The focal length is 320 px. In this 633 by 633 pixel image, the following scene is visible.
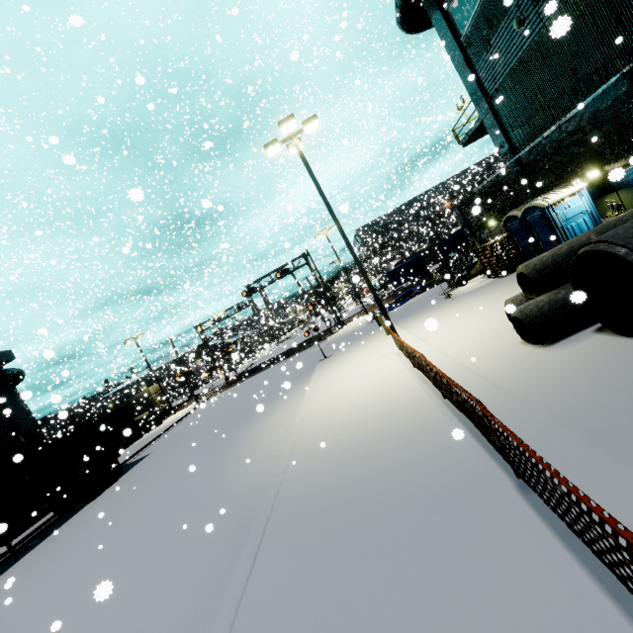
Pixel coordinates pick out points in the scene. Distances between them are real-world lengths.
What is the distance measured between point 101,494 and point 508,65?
91.1 feet

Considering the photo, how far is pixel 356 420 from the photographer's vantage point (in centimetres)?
825

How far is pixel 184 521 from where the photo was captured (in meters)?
8.38

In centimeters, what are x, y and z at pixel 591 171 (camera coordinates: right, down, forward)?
(994, -523, 1142)

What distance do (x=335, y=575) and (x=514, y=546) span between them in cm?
213

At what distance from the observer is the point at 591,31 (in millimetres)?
9453

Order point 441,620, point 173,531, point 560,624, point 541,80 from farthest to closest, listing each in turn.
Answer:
point 541,80, point 173,531, point 441,620, point 560,624

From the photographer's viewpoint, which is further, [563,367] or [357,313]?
[357,313]

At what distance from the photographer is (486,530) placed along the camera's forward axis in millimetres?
3527

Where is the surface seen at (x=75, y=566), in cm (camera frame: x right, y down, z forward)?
(-704, 730, 926)

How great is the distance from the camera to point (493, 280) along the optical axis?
17.7m

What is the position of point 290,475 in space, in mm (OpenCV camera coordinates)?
(-597, 3619, 7215)

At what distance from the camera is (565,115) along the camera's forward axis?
11.6 metres

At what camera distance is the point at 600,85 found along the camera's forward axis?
996 cm

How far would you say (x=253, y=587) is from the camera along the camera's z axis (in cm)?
448

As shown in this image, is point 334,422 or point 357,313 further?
point 357,313

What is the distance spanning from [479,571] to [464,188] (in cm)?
8073

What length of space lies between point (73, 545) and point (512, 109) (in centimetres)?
2428

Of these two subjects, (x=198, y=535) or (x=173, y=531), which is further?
(x=173, y=531)

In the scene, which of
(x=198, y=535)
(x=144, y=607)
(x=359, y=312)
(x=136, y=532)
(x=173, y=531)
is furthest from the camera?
(x=359, y=312)

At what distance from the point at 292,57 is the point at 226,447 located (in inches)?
513

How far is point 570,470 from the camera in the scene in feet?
12.2

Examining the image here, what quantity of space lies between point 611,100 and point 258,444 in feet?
52.8
